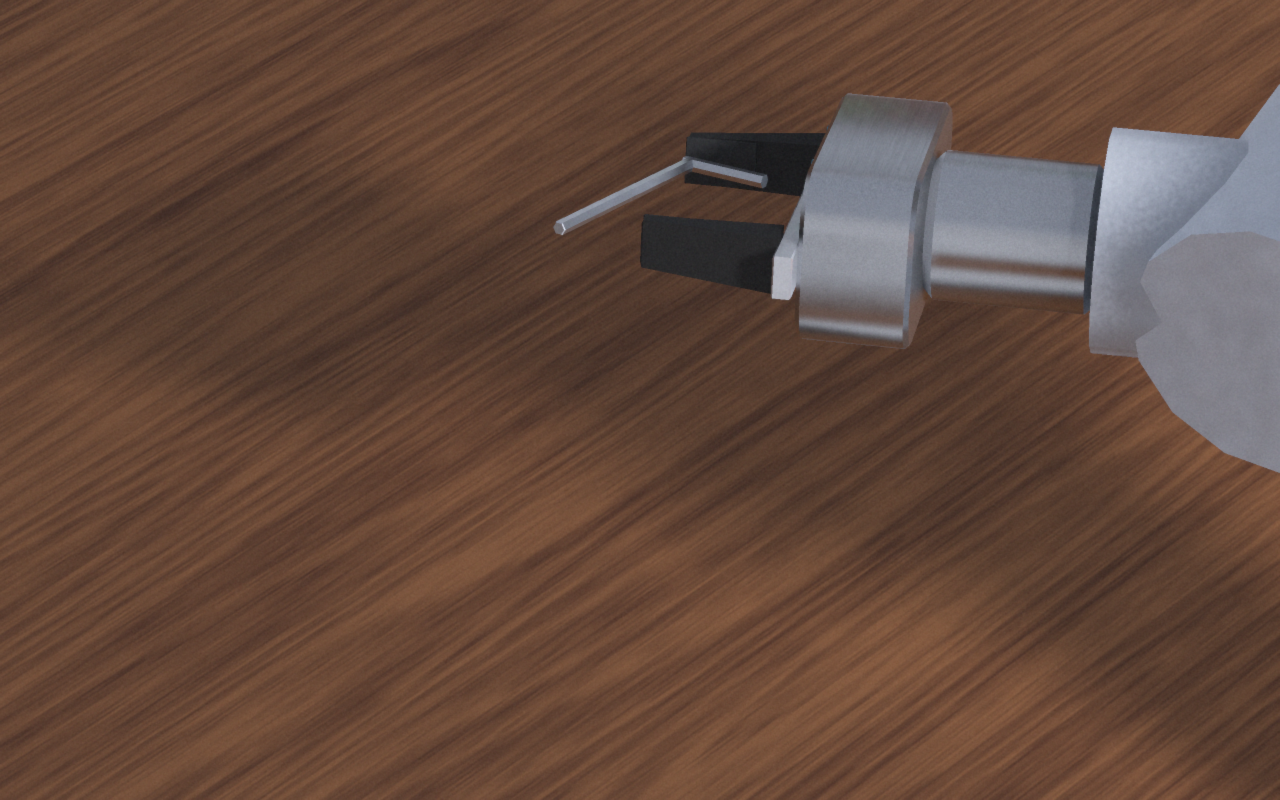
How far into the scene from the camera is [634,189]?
1396 mm

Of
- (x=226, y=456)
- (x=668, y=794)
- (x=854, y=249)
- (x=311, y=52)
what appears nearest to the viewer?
(x=854, y=249)

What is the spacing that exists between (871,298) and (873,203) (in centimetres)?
2.9

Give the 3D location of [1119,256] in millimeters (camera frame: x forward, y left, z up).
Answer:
(1340, -143, 43)

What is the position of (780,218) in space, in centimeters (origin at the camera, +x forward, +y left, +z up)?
(173.2, -5.4, 7.0)

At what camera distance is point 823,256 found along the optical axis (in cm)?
133.8

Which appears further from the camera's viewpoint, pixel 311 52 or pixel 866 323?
pixel 311 52

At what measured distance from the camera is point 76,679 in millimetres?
1551

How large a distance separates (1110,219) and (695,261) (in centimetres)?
12.4

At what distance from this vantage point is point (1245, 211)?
1318 millimetres

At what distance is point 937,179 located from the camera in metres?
1.364

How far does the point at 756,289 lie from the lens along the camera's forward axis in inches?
52.97

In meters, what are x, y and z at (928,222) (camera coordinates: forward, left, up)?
(1.361, -0.087, 0.054)

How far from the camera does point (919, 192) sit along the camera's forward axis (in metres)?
1.335

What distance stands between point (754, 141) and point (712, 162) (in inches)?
0.59

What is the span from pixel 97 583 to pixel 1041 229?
0.406 m

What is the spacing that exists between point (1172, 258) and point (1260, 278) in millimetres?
28

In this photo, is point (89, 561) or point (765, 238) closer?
point (765, 238)

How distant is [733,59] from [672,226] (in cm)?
46.6

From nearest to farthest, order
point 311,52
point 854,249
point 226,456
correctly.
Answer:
1. point 854,249
2. point 226,456
3. point 311,52

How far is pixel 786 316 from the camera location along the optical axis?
1689 millimetres

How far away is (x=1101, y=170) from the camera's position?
4.487ft
